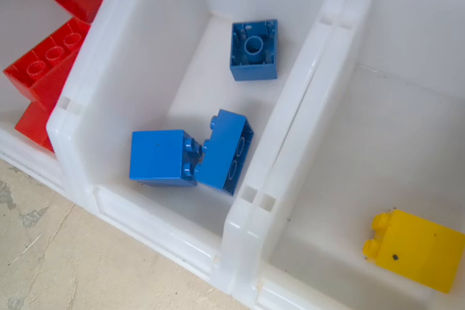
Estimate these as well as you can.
How should the yellow lego seen at (414,248) be displaced, using the camera's left/right, up/down and forward/back directions, so that it sits where the blue brick seen at (226,148) is?
left by 0.104 m; up by 0.056 m; forward by 0.033 m
Toward which side of the frame must the small blue lego seen at (254,36) be moved to get to the yellow lego seen at (414,248)? Say left or right.
right
At a 0.02 m opening, is the small blue lego seen at (254,36) narrow enough for the gripper fingers? Write 1 for yes and 0 for no.
0
Vertical direction only, in the image: which way is the blue brick seen at (226,148) from the small blue lego seen at (254,36), up or down?
down
